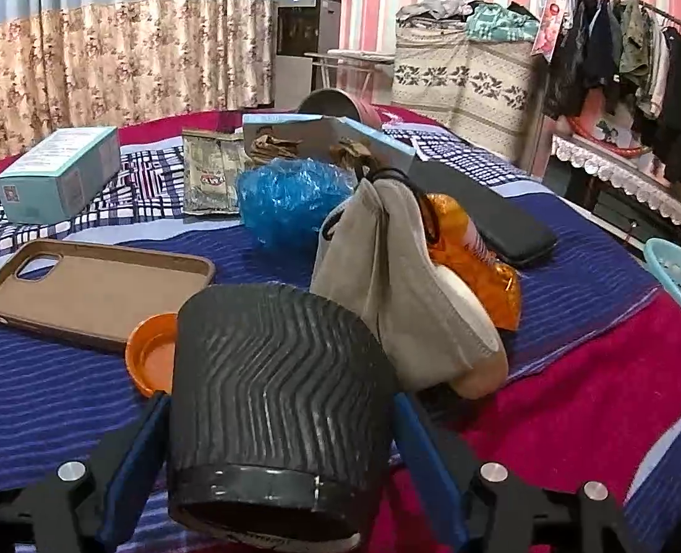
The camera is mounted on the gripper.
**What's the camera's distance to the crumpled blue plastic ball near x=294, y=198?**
206 millimeters

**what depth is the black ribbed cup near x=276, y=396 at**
90 millimeters

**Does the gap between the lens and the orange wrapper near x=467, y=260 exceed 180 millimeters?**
no

